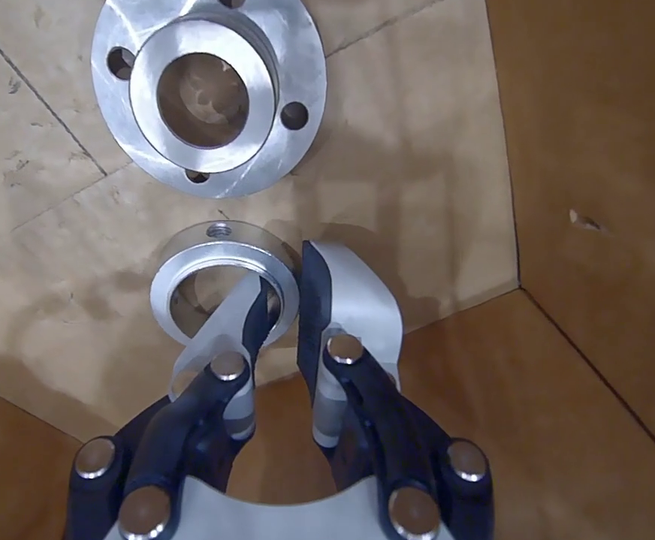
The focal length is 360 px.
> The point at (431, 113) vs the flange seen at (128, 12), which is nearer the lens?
The flange seen at (128, 12).
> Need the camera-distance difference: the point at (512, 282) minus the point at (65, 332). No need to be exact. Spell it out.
One inch.
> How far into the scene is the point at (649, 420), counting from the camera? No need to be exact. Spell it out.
Four inches.
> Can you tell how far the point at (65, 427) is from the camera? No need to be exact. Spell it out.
Seven inches.
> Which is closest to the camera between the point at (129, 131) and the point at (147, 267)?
The point at (129, 131).
